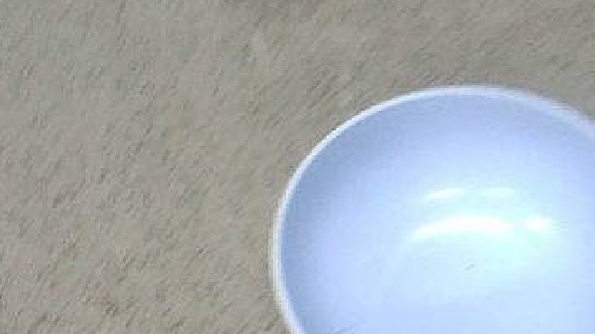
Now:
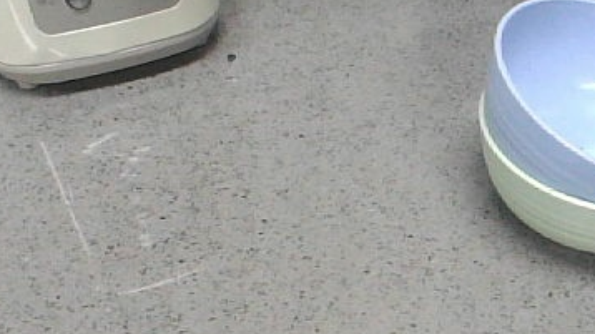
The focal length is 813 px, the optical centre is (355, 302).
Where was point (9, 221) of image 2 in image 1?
[218, 151]
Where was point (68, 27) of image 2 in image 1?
out of view
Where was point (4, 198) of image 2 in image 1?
[213, 119]
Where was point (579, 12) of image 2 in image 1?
out of view
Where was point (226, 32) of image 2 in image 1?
out of view
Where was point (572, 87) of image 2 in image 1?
out of view
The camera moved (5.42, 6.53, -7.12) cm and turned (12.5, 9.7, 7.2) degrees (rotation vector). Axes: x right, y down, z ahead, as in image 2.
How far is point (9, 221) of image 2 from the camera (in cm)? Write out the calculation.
In image 1: (218, 151)
Lens distortion: small
Corrected for the turn = (218, 151) rotated by (-12.5, -9.7, -7.2) degrees = (66, 355)
Shift in y = 355 - 221 = 134 px
Pixels from centre = 355 - 302 = 53 px
Depth = (focal length × move down - pixels from centre × move ahead) / shift = (813 × 6.53 - 53 × (-7.12)) / 134 = (5308.89 - (-377.36)) / 134 = 5686.25 / 134 = 42.4 cm
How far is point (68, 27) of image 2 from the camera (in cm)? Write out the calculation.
In image 1: out of view, so can't triangulate
Estimated depth ≈ 45.8 cm
